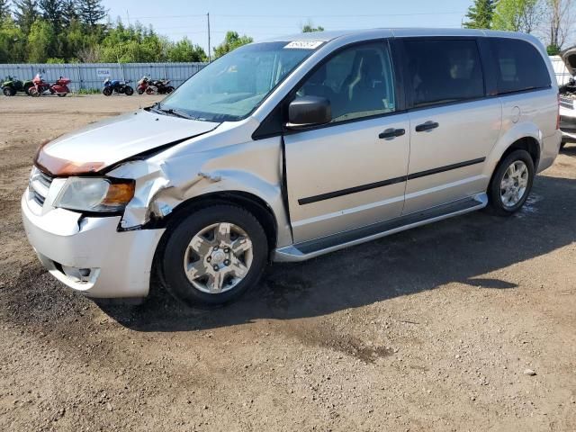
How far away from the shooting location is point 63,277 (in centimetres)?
321

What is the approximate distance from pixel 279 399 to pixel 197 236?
118 cm

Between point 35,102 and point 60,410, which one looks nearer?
point 60,410

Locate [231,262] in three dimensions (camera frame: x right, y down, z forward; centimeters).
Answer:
(-39, 32, 342)

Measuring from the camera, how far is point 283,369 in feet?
9.32

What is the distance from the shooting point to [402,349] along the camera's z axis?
3021 mm

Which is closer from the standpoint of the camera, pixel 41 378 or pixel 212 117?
pixel 41 378

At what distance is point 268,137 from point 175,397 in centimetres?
176

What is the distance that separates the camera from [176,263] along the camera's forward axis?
319cm

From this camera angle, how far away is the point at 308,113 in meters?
3.33

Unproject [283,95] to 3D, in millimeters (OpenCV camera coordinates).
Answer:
(-35, -842, 3475)

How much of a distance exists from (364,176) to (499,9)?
51.1m

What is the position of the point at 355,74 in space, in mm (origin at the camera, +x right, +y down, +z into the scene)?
(531, -1107, 3873)

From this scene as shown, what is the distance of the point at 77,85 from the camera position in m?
34.5

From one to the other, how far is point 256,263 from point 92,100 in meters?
24.2

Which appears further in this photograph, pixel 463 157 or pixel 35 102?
pixel 35 102

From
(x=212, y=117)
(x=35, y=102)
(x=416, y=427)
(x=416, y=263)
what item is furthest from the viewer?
(x=35, y=102)

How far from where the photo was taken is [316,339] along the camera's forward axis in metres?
3.12

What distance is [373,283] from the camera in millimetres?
3859

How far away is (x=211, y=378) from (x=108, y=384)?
558mm

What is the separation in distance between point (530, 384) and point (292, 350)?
1.33 metres

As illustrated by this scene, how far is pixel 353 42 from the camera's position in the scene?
12.7ft

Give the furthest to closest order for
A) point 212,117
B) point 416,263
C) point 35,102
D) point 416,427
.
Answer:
point 35,102, point 416,263, point 212,117, point 416,427
